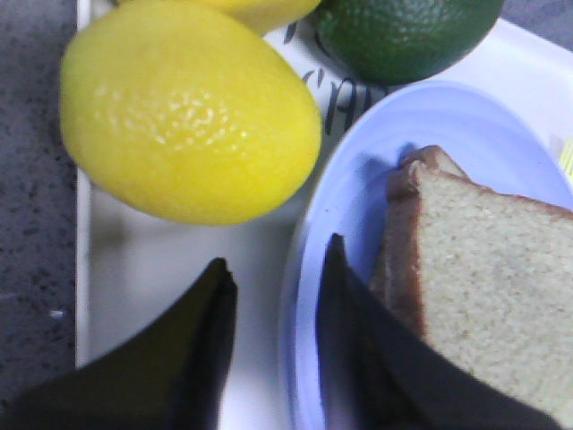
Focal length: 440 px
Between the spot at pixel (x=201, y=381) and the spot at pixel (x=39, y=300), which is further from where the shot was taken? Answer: spot at pixel (x=39, y=300)
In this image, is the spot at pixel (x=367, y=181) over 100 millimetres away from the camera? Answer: Yes.
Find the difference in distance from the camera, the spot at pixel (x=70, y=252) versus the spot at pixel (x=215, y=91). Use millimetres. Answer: 36
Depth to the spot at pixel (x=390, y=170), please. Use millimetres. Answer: 202
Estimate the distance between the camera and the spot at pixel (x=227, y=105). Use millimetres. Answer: 102
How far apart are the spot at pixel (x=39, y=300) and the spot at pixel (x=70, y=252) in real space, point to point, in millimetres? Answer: 16
